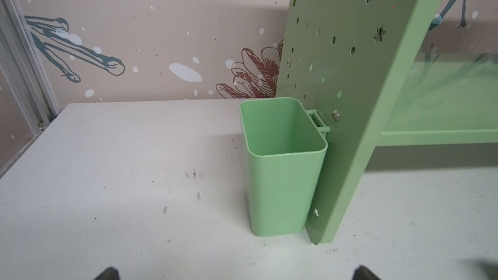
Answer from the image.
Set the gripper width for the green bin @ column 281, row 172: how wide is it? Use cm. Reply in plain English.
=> The breadth of the green bin @ column 281, row 172 is about 5.8 centimeters.
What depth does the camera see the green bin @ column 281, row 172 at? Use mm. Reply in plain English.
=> The camera is separated from the green bin @ column 281, row 172 by 176 millimeters.
